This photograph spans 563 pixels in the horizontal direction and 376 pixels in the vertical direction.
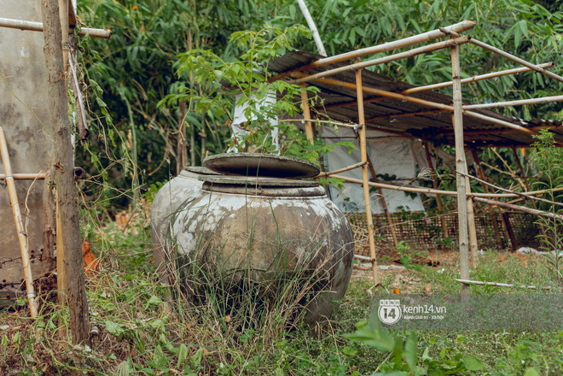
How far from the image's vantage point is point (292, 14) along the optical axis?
6.95 meters

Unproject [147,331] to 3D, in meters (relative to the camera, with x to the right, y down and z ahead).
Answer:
(-0.71, 0.76, 2.37)

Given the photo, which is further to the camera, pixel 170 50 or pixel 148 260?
pixel 170 50

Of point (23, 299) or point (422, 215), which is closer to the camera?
point (23, 299)

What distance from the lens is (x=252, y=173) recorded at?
10.3 ft

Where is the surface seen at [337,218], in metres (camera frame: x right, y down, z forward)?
(0.36, 0.20, 2.88)

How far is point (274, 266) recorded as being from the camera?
2549 millimetres

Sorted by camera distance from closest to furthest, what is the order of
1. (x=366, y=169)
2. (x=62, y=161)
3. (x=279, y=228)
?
(x=62, y=161) → (x=279, y=228) → (x=366, y=169)

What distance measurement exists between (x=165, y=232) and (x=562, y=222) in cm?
312

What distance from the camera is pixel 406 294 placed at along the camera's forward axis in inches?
146

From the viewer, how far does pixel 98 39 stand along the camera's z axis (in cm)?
700

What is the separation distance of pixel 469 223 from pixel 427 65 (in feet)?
10.1

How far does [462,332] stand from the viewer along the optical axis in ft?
9.12

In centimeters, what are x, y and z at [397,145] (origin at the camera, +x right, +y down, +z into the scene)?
(195, -71, 751)

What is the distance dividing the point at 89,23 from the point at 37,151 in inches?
179

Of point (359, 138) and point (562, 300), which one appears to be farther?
point (359, 138)

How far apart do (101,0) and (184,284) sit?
5.45 m

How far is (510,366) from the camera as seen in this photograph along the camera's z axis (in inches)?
81.9

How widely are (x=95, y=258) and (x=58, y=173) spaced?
139 centimetres

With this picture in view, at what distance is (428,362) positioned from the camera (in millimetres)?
2242

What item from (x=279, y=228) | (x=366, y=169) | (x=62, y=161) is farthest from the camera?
(x=366, y=169)

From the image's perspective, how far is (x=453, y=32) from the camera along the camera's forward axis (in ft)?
10.9

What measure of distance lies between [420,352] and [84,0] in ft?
20.2
